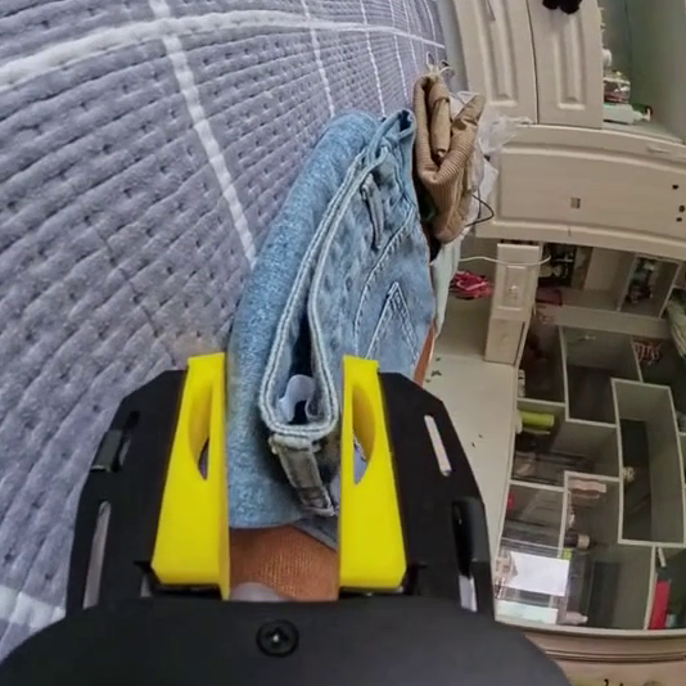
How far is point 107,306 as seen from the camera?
225mm

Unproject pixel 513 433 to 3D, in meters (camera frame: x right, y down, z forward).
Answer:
(1.872, 0.945, 3.670)

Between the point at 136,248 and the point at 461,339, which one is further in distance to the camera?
the point at 461,339

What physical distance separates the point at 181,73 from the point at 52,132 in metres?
0.152

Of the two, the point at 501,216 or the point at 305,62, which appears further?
the point at 501,216

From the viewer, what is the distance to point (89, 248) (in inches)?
8.05

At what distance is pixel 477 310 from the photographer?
177.30 inches

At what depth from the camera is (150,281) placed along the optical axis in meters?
0.262

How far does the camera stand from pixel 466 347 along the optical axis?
455.0 cm

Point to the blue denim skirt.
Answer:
(330, 246)

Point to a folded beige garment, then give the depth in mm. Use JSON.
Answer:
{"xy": [445, 144], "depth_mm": 1177}

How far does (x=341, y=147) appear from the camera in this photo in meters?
0.487

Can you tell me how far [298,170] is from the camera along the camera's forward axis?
1.547 feet

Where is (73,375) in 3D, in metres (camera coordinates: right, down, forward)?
(-0.183, 0.021, 0.202)

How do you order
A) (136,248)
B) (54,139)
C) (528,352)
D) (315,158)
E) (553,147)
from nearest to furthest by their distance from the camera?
(54,139), (136,248), (315,158), (553,147), (528,352)

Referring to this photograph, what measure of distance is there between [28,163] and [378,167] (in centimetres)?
43.8

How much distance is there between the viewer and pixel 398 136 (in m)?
0.549

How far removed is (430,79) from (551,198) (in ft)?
7.213

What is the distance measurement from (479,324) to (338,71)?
4.332m
